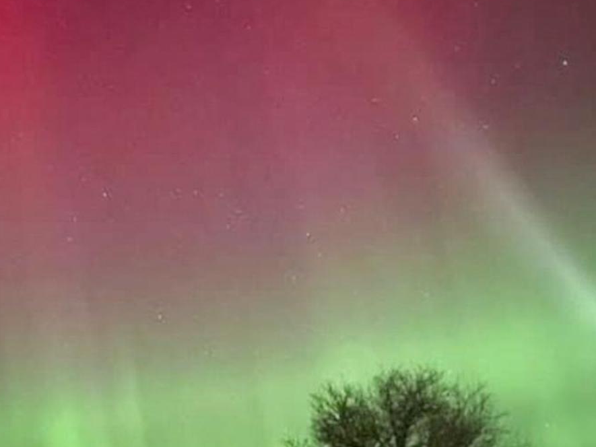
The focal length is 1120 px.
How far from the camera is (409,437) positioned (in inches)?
1250

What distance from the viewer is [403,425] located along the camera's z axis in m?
31.8

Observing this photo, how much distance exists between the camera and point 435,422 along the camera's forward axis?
31.6 metres

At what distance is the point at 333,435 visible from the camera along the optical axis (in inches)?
1249
